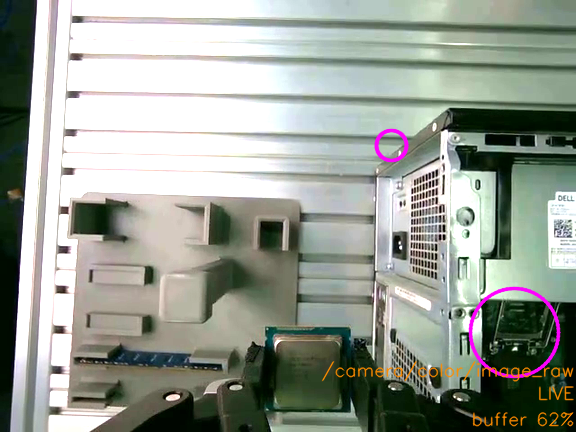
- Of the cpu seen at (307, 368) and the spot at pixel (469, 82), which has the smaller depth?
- The cpu seen at (307, 368).
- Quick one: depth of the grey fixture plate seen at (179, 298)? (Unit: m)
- 0.206 meters.
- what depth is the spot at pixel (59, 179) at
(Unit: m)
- 0.359 meters.
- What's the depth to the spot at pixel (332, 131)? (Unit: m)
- 0.357 meters.
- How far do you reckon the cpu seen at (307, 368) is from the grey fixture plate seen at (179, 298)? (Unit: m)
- 0.093 meters.
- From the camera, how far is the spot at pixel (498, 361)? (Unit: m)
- 0.328 meters.
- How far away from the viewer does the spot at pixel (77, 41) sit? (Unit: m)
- 0.365 meters.
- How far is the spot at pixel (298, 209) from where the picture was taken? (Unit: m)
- 0.349 meters.
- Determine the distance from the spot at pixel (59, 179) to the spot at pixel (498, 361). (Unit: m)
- 0.464 meters.
